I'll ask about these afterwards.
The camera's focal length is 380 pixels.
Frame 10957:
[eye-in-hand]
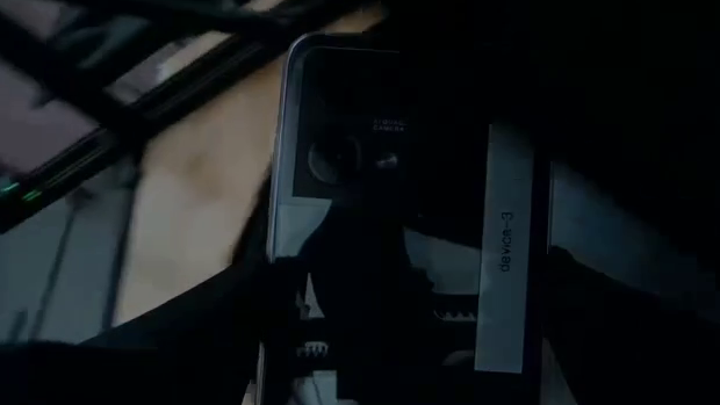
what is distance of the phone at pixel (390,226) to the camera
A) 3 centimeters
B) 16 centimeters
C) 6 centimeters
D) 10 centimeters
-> D) 10 centimeters
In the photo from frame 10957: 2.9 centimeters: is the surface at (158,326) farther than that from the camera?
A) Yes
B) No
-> A) Yes
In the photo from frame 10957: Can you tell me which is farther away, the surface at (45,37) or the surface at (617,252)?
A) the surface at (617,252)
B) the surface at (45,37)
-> B) the surface at (45,37)
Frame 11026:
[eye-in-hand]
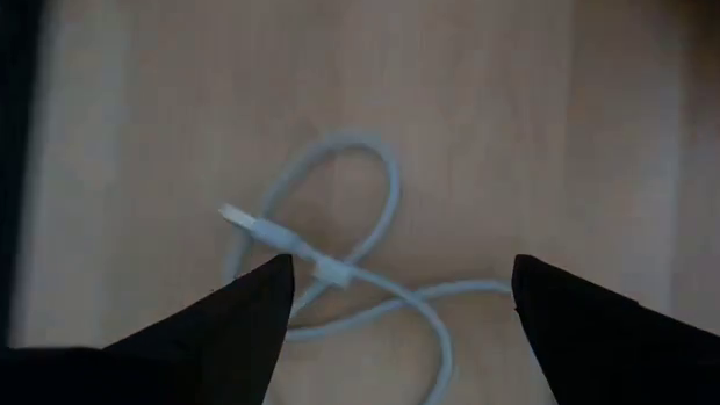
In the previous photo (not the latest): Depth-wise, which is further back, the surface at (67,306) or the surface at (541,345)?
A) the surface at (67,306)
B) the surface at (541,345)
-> A) the surface at (67,306)
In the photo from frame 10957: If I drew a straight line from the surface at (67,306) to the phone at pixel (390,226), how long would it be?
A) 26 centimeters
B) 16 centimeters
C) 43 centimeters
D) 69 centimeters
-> C) 43 centimeters
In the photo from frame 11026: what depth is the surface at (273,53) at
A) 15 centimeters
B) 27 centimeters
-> A) 15 centimeters
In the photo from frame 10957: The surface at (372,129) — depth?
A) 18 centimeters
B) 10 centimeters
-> B) 10 centimeters
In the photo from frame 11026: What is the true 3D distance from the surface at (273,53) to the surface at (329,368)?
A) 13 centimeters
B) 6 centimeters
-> A) 13 centimeters
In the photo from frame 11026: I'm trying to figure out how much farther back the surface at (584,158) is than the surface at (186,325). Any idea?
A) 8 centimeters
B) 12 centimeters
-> A) 8 centimeters
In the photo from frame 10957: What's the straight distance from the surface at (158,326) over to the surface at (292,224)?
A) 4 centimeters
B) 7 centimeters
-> A) 4 centimeters
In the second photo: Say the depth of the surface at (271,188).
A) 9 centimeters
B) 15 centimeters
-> B) 15 centimeters
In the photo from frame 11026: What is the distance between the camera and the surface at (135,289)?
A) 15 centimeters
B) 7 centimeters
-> A) 15 centimeters
